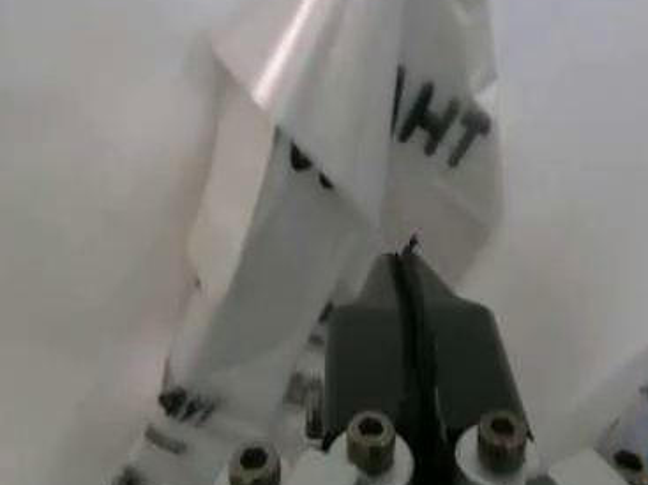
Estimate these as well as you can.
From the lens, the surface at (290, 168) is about 28.7 cm away.
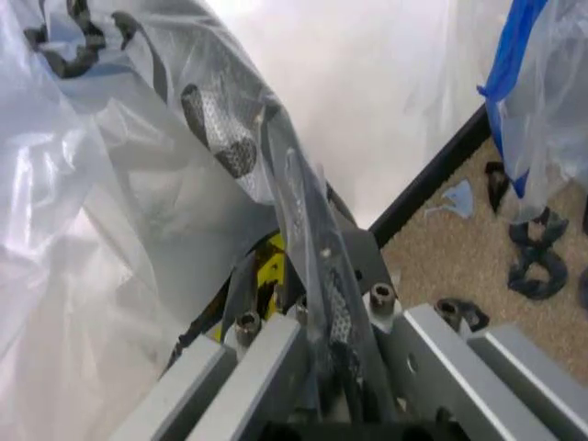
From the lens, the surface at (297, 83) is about 36.6 cm away.
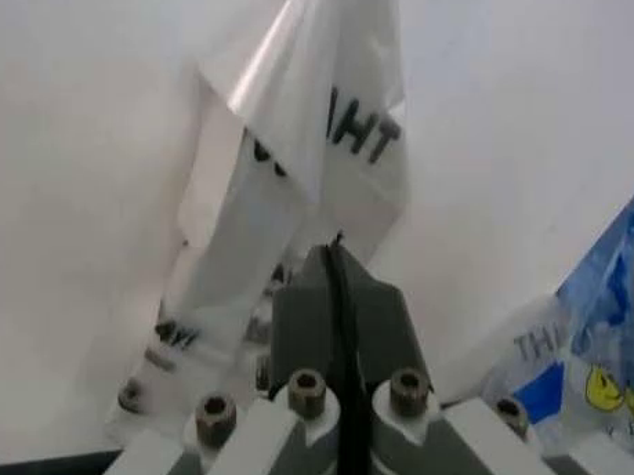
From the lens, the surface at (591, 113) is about 47.7 cm away.
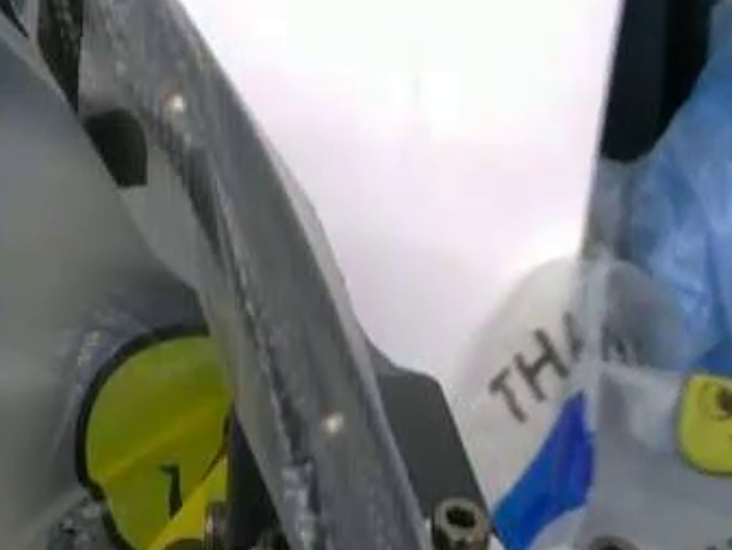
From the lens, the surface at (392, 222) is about 43.2 cm away.
